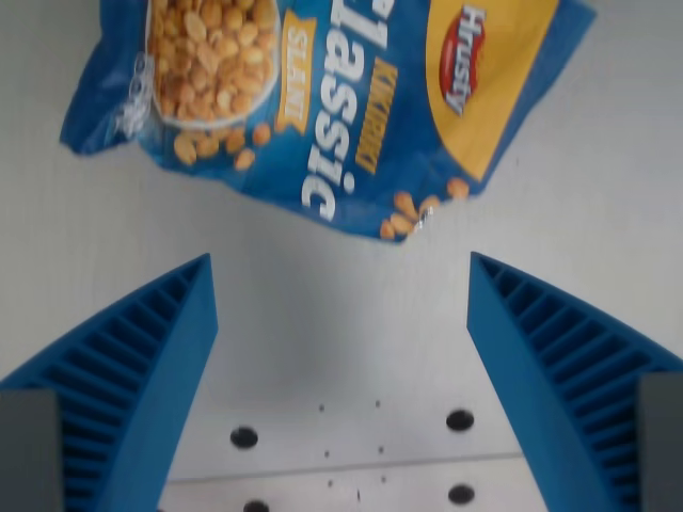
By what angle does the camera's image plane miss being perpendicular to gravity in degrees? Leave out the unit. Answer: 23
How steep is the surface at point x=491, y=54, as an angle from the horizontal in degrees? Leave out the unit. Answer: 18
